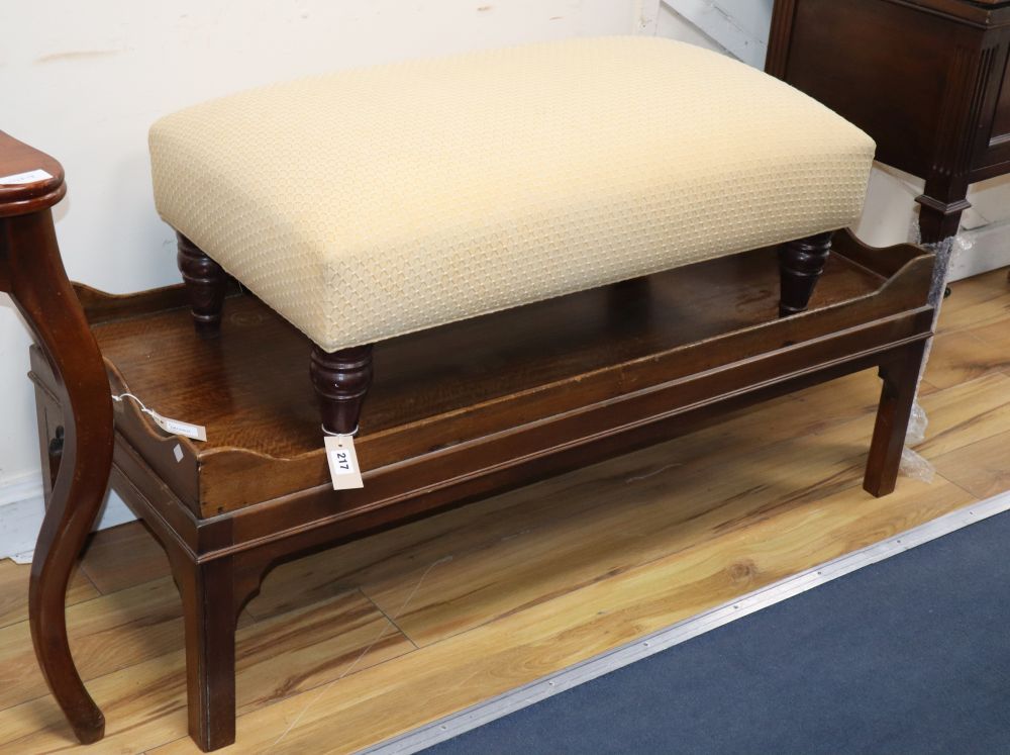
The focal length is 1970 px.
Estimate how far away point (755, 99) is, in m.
2.72
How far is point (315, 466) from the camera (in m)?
2.46
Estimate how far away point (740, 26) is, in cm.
333.8
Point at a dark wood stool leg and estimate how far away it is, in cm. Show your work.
Position in the image: (893, 419)
Edge pixels: (877, 496), (911, 345)
Size in the image = √((911 - 877)² + (496 - 345)²) = 155 px
Physical size ≈ 24.0 cm
Depth = focal length × physical size / size in the image = 1970 × 24.0 / 155 = 305.0 cm
